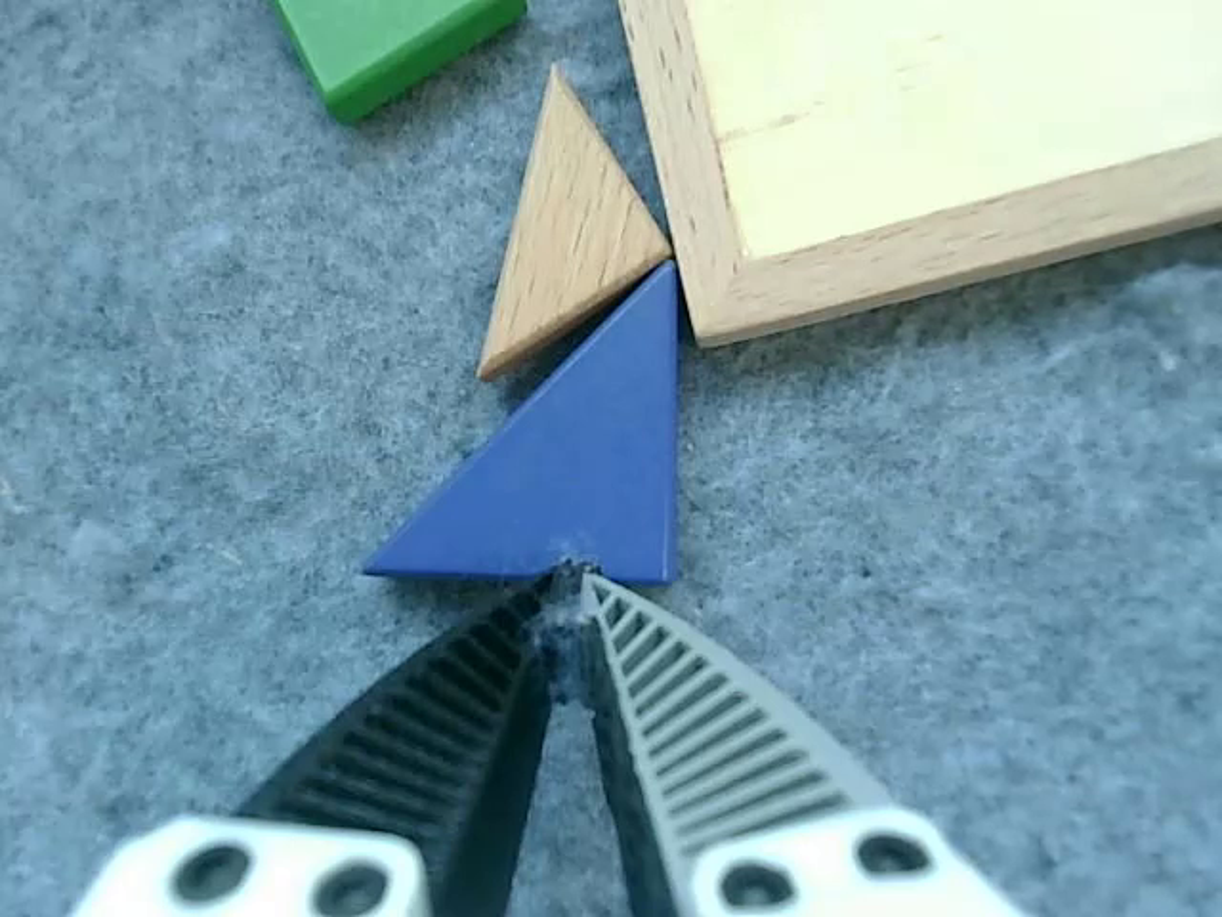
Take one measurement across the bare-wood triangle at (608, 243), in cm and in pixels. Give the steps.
Real size ≈ 2.3 cm
Edges: (515, 220), (669, 258)
Size in pixels = sqrt((669 - 515)^2 + (258 - 220)^2) = 159 px
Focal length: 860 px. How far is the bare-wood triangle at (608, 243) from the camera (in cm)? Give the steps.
Depth = focal length * real size / size in pixels = 860 * 2.3 / 159 = 12.4 cm
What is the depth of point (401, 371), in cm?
13.7
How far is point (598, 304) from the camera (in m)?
0.124
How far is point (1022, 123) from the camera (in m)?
0.121
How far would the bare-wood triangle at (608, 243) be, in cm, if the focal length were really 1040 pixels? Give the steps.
Depth = focal length * real size / size in pixels = 1040 * 2.3 / 159 = 15.0 cm
